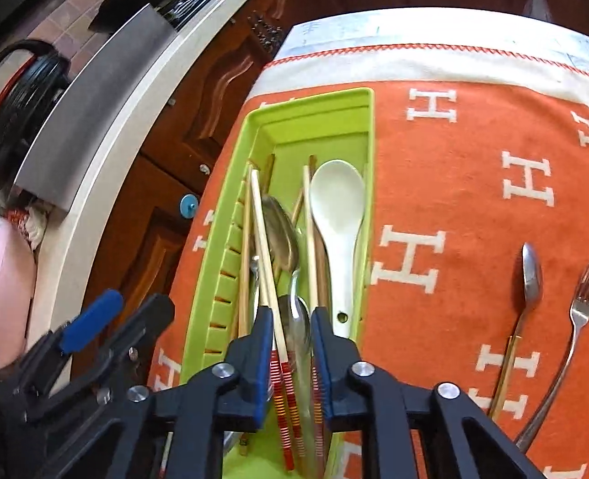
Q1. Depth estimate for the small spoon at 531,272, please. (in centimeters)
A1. 12.8 centimeters.

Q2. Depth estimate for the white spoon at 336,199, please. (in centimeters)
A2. 20.2 centimeters.

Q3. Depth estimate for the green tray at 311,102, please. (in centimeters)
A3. 21.9 centimeters.

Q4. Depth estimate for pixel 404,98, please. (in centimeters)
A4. 23.0 centimeters.

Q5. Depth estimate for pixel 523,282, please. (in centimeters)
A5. 13.9 centimeters.

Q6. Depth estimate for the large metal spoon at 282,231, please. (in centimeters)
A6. 20.8 centimeters.

